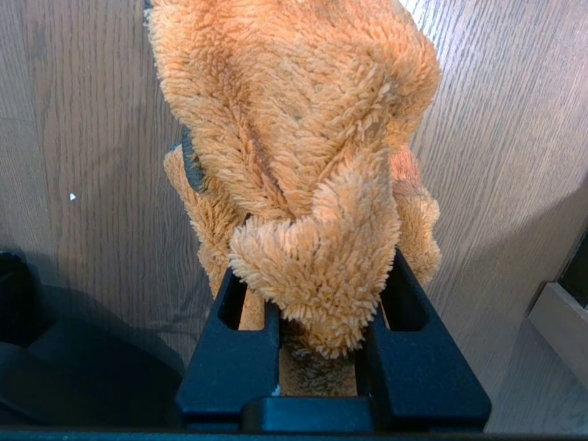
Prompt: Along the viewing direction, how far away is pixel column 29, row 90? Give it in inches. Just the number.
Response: 15.4

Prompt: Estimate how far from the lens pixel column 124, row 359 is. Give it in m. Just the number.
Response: 0.449

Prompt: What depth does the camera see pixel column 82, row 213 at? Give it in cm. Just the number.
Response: 44.9

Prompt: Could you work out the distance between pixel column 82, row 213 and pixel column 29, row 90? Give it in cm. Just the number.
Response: 14.1

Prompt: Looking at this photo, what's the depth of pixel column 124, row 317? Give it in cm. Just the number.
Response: 51.1

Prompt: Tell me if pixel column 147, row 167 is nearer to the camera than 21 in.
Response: Yes

